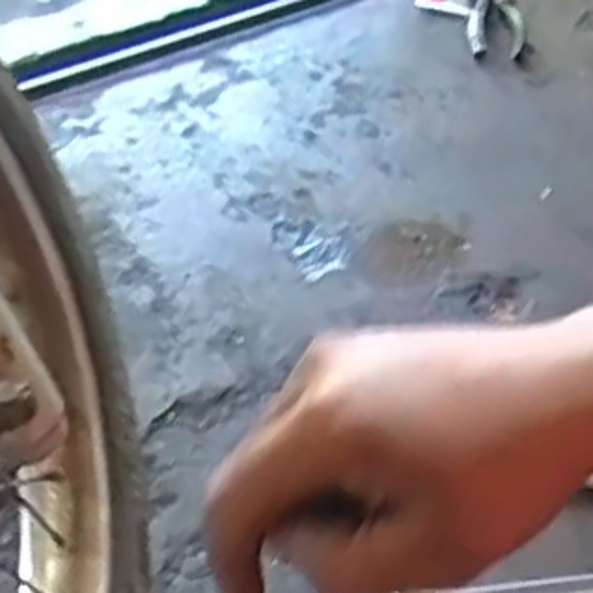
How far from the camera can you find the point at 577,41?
1.182 m

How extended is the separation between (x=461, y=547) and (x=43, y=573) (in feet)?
1.206

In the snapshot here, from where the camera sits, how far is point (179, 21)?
1137 mm

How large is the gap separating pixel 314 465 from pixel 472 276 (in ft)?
2.219

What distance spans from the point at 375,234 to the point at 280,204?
0.308 feet

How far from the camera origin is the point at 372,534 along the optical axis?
0.301m

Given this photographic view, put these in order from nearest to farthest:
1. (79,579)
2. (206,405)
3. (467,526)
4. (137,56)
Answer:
(467,526) < (79,579) < (206,405) < (137,56)

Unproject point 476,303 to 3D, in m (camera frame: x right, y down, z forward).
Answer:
(0.161, 0.006, 0.937)

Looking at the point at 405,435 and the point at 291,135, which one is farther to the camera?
the point at 291,135

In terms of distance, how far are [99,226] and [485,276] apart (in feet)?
1.157

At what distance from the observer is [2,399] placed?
0.398 m

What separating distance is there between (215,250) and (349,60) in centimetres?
31.6

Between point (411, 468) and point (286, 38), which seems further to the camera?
point (286, 38)

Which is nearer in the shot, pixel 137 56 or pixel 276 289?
pixel 276 289

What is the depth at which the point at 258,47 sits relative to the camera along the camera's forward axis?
1.131 meters

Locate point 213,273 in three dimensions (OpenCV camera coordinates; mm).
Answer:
(-71, -20, 922)

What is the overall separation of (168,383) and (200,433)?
0.051m

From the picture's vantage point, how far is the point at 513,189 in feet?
3.345

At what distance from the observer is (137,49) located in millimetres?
1098

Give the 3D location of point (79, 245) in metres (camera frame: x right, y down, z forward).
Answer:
(-0.131, -0.031, 0.647)

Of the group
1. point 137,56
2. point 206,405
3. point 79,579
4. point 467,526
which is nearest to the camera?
point 467,526

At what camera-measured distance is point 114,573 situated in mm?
615

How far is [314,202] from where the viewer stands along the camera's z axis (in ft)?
3.268
